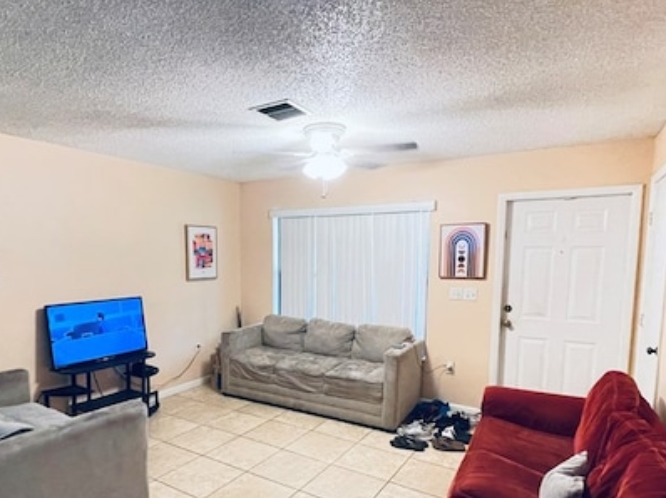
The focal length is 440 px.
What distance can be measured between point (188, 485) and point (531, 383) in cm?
305

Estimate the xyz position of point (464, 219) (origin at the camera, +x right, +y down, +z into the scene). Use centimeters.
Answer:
(119, -24, 425)

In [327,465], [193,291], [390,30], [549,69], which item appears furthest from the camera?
[193,291]

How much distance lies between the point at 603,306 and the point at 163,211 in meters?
4.12

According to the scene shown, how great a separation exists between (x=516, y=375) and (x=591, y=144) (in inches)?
79.8

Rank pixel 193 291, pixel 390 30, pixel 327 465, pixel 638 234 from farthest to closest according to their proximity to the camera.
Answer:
1. pixel 193 291
2. pixel 638 234
3. pixel 327 465
4. pixel 390 30

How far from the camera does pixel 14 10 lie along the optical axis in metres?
1.63

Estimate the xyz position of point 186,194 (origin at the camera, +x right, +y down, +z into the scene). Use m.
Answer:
(-1.61, -0.57, 4.72)

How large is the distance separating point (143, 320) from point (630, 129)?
13.9ft

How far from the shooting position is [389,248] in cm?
461

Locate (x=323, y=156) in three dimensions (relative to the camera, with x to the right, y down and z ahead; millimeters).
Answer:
(-83, -610, 3077)

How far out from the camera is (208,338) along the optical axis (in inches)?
194

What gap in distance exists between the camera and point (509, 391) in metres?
2.85

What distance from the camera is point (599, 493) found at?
1.67m

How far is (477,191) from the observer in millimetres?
4205

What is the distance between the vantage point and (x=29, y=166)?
3.32 m

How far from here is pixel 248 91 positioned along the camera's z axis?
2.45 metres

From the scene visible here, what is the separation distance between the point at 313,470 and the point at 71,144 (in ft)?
10.5

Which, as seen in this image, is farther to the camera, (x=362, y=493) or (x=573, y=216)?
(x=573, y=216)

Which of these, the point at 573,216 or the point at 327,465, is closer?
the point at 327,465

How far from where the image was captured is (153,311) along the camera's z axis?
14.0 ft

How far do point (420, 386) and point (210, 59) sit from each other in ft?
11.4

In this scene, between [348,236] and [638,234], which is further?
[348,236]
